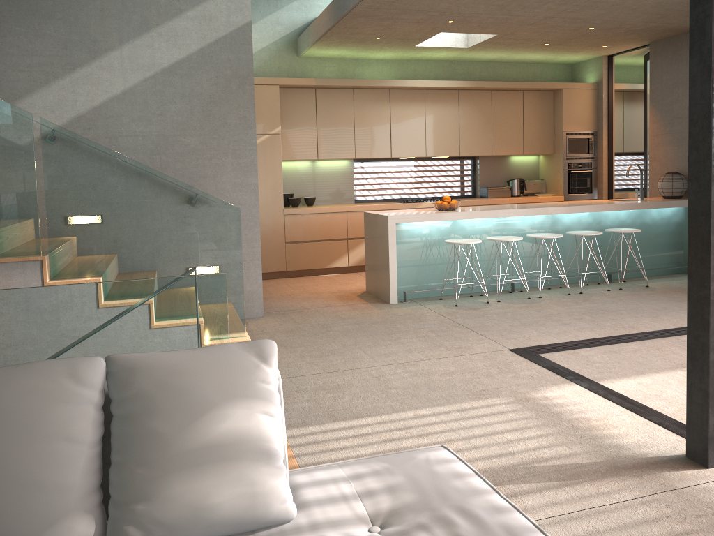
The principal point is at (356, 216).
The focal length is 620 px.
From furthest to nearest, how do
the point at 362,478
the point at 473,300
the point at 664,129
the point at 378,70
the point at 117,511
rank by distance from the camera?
the point at 378,70 → the point at 664,129 → the point at 473,300 → the point at 362,478 → the point at 117,511

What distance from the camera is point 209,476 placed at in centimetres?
159

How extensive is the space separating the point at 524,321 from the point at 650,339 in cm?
101

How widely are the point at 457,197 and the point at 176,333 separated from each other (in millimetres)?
7546

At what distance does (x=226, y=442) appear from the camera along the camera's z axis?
5.33ft

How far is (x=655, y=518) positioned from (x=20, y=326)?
243 centimetres

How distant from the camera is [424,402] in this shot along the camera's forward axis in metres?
3.58

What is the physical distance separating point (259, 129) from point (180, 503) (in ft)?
21.4

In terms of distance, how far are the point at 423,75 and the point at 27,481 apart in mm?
8227

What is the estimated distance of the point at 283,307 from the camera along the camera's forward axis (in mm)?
6255

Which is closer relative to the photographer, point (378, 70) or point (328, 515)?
point (328, 515)

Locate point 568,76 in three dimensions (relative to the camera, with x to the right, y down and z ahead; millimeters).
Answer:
(3357, -2216, 9775)

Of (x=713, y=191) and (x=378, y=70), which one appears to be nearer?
(x=713, y=191)

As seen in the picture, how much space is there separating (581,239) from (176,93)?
4.68 m

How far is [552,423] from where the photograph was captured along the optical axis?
322 cm

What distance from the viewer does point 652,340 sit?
475 cm

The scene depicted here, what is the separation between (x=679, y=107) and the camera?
7768 millimetres

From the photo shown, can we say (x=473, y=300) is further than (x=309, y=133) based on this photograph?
No

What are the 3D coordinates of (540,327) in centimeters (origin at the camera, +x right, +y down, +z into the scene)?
(154, 93, 517)

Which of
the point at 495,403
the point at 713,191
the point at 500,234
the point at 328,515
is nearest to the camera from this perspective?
the point at 328,515

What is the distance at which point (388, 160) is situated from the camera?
9.09 meters

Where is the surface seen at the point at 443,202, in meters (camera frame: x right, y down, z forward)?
(0.95, -0.16, 6.83)

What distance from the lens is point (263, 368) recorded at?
68.5 inches
